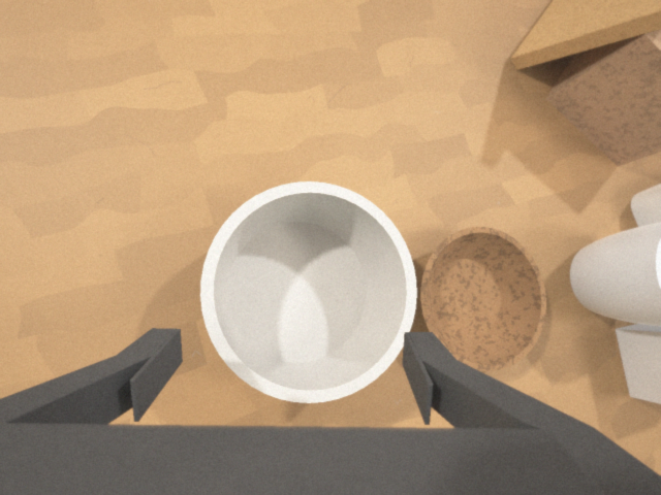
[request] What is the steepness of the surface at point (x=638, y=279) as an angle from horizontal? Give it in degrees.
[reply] About 89 deg.
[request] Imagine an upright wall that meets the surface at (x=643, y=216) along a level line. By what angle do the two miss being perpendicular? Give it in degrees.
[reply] About 90 deg.
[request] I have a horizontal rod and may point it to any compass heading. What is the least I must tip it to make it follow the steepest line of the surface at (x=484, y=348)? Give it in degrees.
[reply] About 51 deg.
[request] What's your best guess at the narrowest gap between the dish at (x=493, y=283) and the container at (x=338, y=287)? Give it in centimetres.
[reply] About 1.7 cm.
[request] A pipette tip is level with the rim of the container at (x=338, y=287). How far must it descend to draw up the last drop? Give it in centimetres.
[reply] About 4.1 cm.
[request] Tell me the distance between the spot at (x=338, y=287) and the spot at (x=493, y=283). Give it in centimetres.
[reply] About 9.9 cm.
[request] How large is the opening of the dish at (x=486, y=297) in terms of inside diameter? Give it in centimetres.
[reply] About 7.3 cm.
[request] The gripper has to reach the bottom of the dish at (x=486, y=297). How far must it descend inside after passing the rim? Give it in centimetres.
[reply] About 1.8 cm.
